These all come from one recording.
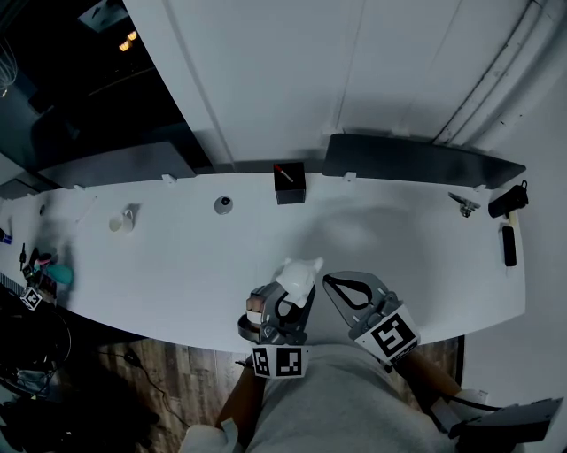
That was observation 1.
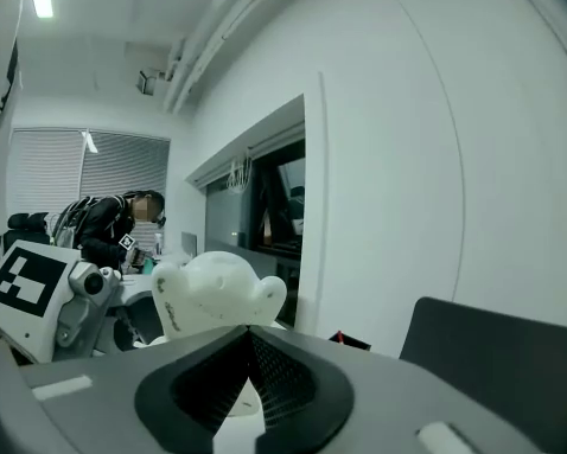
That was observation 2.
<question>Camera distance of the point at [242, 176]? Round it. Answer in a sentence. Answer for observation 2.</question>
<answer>It's 145 cm away.</answer>
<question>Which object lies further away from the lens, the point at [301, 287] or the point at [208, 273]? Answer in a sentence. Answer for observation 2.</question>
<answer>The point at [301, 287] lies farther out.</answer>
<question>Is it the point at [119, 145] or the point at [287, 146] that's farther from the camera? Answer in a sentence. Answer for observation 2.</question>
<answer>The point at [119, 145] is the farther one.</answer>
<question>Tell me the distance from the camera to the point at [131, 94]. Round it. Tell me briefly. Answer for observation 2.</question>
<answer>Approximately 145 cm.</answer>
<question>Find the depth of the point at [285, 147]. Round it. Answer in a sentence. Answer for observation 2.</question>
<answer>The point at [285, 147] sits about 114 cm away.</answer>
